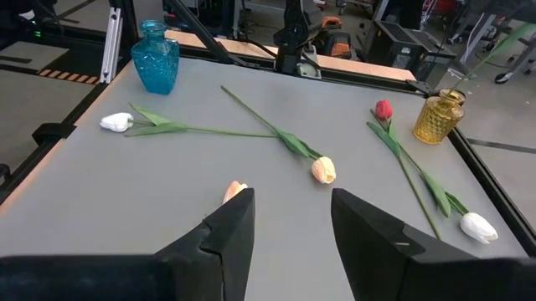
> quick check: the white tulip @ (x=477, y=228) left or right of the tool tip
Right
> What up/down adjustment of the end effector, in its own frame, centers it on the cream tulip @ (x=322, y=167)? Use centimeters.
11.5 cm down
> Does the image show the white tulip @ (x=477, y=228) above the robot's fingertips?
No
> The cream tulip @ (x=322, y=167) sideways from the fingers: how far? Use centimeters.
7.1 cm right
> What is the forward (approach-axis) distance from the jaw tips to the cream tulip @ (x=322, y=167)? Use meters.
0.288 m
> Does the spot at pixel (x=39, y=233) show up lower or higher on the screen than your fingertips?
Lower
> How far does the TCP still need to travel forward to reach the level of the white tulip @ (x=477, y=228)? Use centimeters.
22.6 cm
